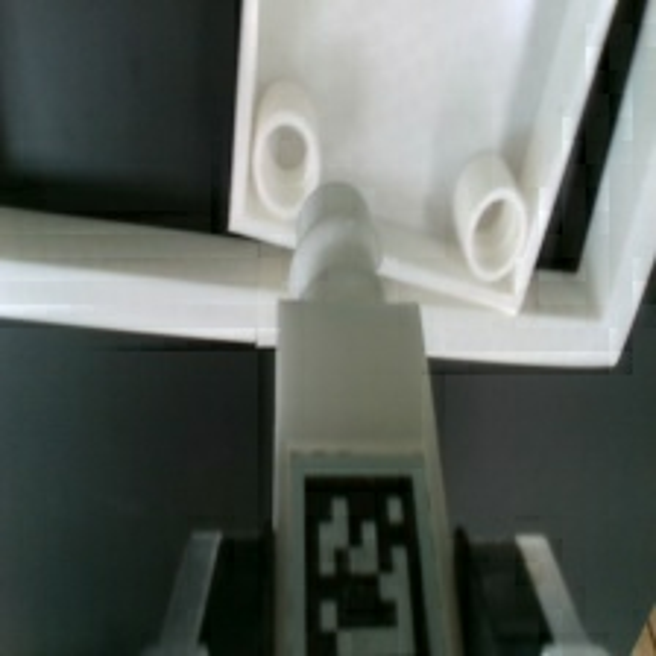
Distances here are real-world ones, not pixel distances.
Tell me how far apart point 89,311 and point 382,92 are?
166 millimetres

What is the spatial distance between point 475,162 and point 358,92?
0.234 feet

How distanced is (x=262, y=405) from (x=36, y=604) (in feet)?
0.695

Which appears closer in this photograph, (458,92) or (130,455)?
(458,92)

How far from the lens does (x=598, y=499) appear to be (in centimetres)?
37.4

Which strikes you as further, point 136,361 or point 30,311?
point 136,361

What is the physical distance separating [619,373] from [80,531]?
39.4 centimetres

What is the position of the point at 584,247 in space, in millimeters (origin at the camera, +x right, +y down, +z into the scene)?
(159, -27, 293)

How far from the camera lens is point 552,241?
28.9cm

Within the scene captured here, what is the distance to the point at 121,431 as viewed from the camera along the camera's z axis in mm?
311

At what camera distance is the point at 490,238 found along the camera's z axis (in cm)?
26.9

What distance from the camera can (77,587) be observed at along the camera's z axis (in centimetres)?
36.0

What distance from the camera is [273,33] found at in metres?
0.233

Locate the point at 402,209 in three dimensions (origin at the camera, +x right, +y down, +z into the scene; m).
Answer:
(0.041, -0.037, 0.270)

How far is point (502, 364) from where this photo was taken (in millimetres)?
320

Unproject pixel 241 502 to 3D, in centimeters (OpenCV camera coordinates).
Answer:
(-6.8, 7.5, 34.5)

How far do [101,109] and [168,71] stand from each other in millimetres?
37

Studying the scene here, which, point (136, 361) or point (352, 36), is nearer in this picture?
point (352, 36)

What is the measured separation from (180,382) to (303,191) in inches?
4.67

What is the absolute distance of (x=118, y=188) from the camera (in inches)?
10.00

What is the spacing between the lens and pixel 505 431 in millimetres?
341
